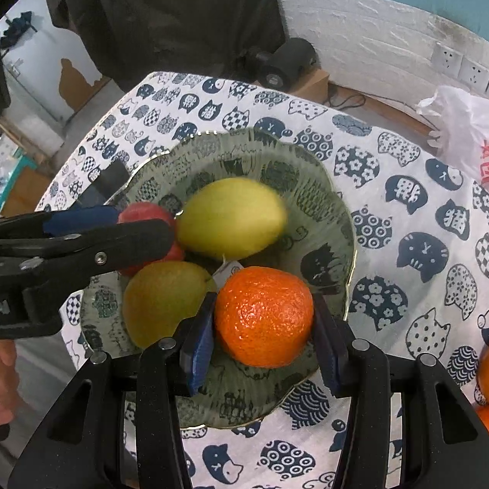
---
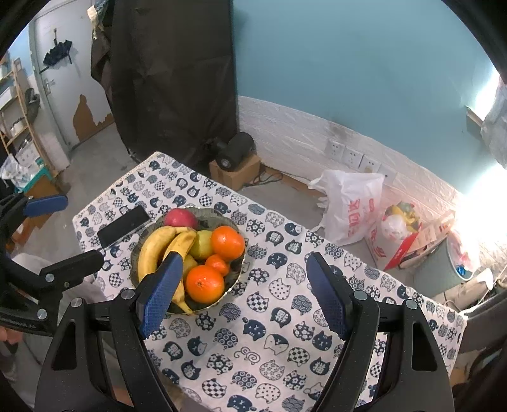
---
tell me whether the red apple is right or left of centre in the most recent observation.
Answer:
Left
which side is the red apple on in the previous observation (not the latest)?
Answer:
Left
